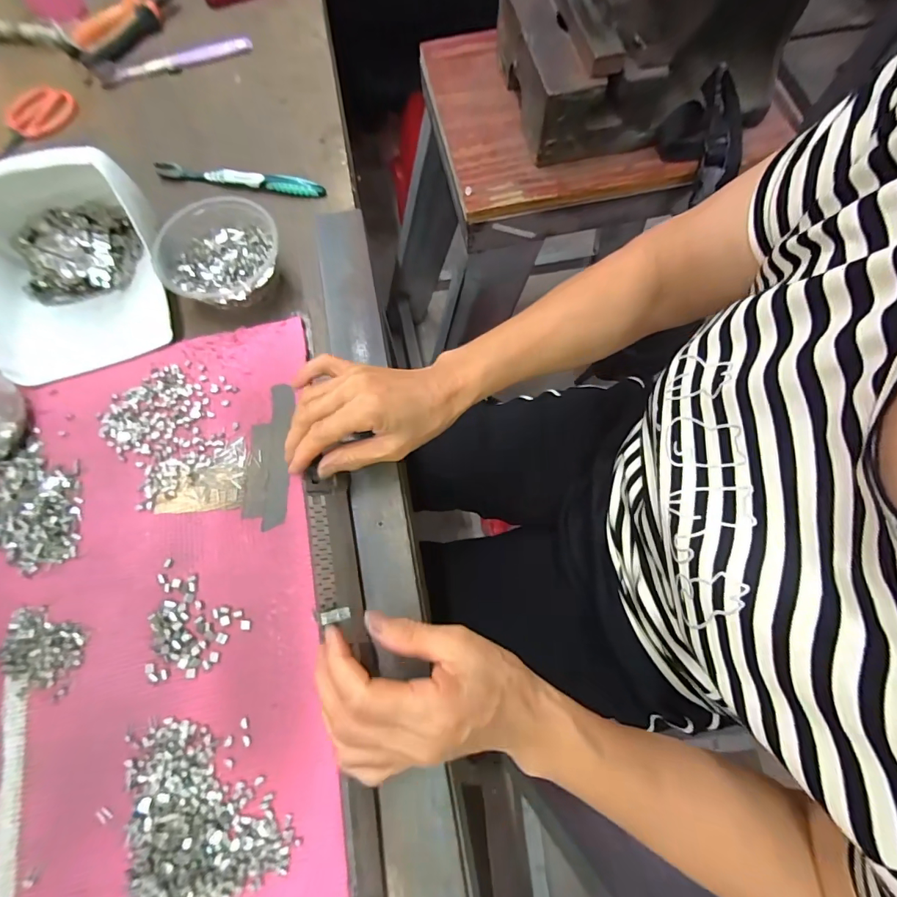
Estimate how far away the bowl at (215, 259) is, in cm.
40.0
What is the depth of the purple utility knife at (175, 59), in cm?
52.3
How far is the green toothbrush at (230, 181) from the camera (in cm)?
45.6
